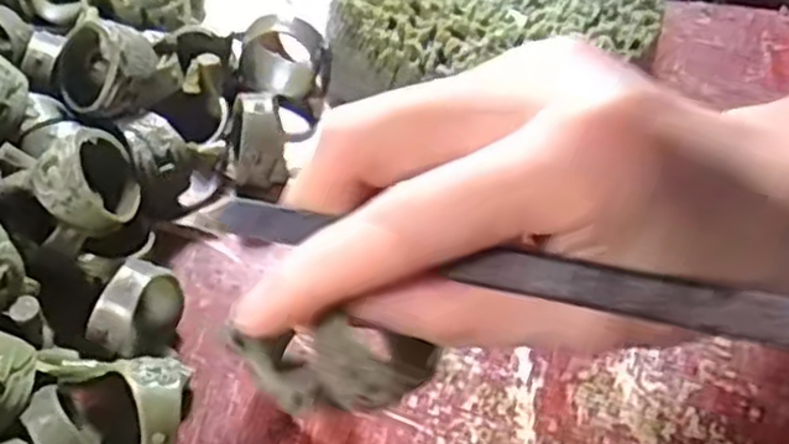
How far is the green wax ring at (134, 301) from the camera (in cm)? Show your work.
Endpoints: (148, 261), (115, 357)
Actual size ≈ 2.8 cm
Size in pixels = √((148 − 115)² + (357 − 261)²) = 102 px
Focal length ≈ 870 px
Distance = focal length × actual size / size in pixels = 870 × 2.8 / 102 = 23.9 cm
